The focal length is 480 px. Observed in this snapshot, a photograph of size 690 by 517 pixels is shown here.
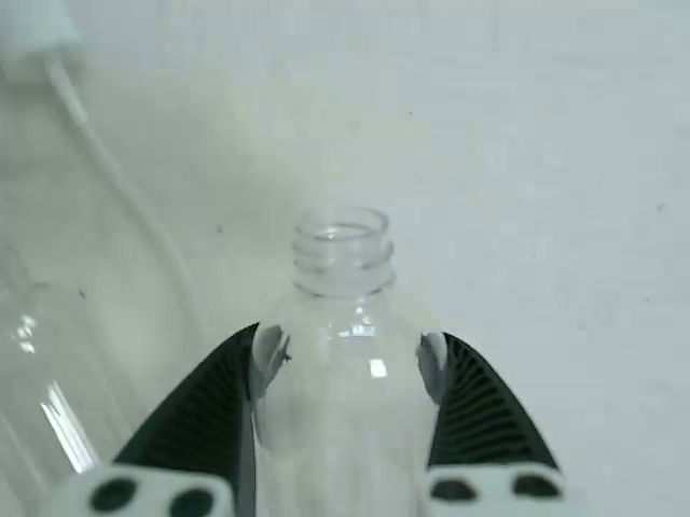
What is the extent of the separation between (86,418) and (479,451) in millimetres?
149

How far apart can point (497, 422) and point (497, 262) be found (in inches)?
3.86

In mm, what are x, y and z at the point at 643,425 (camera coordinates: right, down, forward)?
(125, 72, 209)

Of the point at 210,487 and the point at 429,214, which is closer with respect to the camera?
the point at 210,487

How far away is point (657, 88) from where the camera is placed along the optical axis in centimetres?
17.2

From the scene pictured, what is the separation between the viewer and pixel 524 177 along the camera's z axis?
0.174 m

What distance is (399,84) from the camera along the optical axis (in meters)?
0.159

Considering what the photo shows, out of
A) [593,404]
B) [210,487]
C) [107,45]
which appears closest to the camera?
[210,487]

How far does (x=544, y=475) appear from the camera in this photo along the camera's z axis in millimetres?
75

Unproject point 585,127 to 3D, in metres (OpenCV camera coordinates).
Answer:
(0.082, -0.046, 0.172)

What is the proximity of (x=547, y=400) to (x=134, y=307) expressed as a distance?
0.162 meters

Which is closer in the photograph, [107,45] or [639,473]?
[107,45]

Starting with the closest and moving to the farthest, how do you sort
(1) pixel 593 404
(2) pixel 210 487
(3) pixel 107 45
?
(2) pixel 210 487
(3) pixel 107 45
(1) pixel 593 404

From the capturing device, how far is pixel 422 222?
17.3cm

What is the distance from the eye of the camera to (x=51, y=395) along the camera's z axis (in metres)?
0.171

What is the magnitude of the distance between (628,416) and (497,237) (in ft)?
0.334

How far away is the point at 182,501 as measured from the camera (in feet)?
0.231

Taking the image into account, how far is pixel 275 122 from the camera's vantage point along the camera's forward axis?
0.516 ft

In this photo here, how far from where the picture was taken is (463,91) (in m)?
0.163

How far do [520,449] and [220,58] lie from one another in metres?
0.135

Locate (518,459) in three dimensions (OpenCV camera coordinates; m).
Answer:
(0.027, 0.033, 0.081)

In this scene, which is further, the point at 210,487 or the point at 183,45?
the point at 183,45

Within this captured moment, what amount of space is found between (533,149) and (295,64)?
0.086 m
